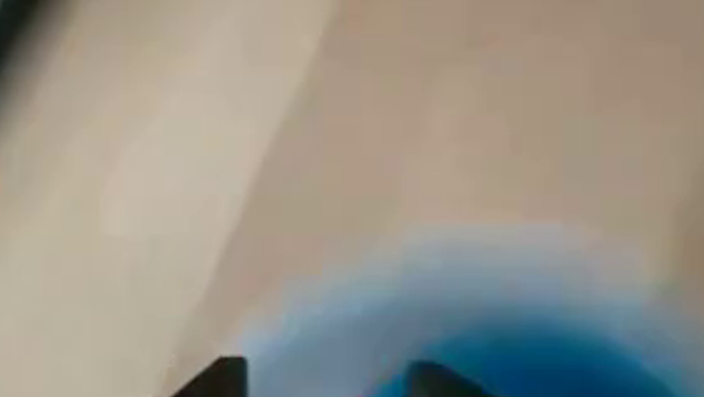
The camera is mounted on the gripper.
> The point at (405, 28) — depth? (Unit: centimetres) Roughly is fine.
30 centimetres
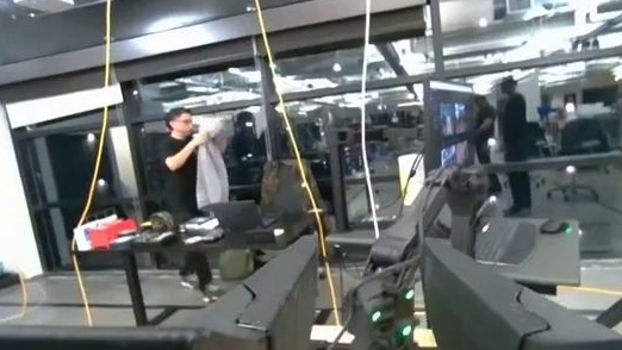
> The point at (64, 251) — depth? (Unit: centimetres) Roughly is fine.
442 centimetres
